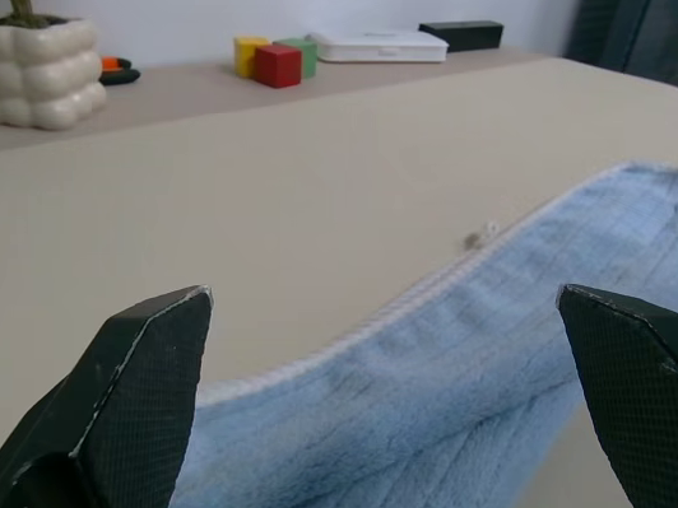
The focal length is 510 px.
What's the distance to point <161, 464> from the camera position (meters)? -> About 0.077 meters from the camera.
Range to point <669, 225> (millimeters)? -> The camera is 315 millimeters from point <669, 225>.
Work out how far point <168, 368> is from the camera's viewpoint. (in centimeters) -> About 8.2 centimeters from the camera.
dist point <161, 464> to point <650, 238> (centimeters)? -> It's about 31.6 centimeters.
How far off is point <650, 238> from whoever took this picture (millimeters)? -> I'd estimate 301 millimeters.
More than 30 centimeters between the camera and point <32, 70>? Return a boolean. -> True
